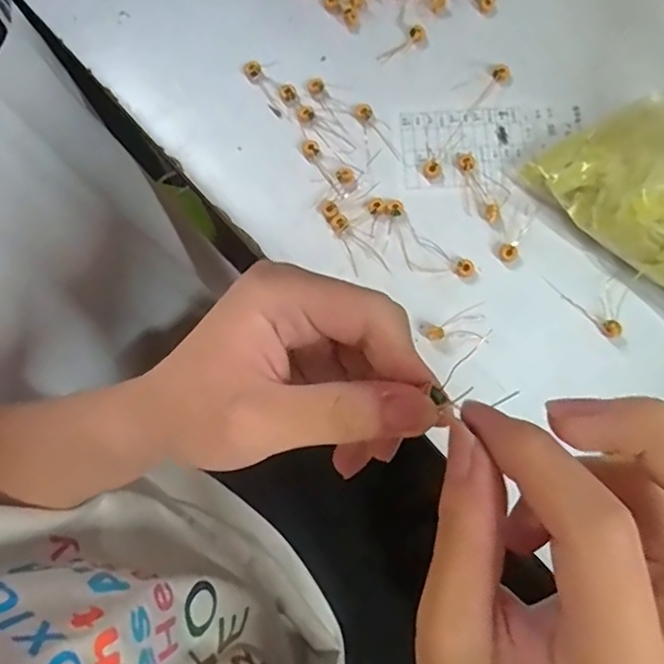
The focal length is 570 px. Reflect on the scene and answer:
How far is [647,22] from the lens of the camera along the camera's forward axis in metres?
0.418

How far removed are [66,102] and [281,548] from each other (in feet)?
1.241

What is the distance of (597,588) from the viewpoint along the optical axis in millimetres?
131

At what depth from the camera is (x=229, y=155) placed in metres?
0.398

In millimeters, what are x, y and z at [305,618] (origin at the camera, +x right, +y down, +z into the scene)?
(-21, 223, 444)

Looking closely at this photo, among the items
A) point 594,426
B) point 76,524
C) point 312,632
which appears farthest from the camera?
point 312,632

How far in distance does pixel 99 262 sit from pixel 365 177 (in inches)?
8.30

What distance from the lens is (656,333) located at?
365 millimetres

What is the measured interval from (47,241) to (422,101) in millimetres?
278

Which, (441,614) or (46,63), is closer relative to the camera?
(441,614)

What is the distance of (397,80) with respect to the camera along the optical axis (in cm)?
40.9

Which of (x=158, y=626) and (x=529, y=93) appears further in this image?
(x=529, y=93)

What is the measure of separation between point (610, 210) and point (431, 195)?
0.111 m

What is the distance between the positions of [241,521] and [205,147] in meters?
0.298

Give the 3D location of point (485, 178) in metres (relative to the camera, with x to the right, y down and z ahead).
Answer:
(0.105, -0.105, 0.389)

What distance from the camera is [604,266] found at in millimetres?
373

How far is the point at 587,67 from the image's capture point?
1.343 feet

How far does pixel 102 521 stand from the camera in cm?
33.9

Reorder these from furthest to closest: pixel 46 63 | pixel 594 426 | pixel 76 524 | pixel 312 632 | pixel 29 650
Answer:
1. pixel 312 632
2. pixel 46 63
3. pixel 76 524
4. pixel 29 650
5. pixel 594 426

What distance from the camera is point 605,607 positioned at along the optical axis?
5.13 inches

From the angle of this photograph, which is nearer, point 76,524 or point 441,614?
point 441,614

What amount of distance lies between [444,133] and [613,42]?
0.478 ft

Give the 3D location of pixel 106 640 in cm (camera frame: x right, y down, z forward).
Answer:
(-9.7, 13.3, 24.6)
